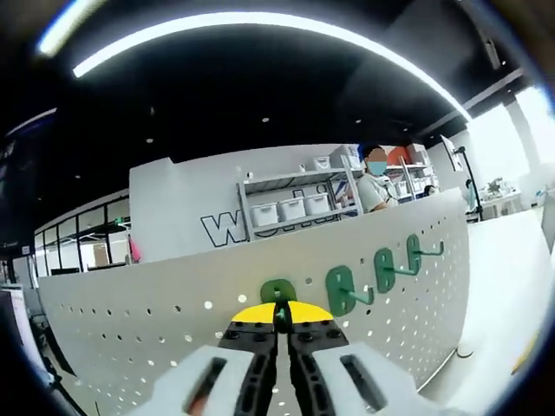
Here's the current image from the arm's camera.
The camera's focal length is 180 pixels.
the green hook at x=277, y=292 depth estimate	4.9 in.
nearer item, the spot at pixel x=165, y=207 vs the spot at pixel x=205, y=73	The spot at pixel x=205, y=73.
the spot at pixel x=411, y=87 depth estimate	71.1 in.
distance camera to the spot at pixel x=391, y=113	95.8 in.
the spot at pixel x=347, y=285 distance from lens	5.4 in.
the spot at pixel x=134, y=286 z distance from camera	4.0 in.
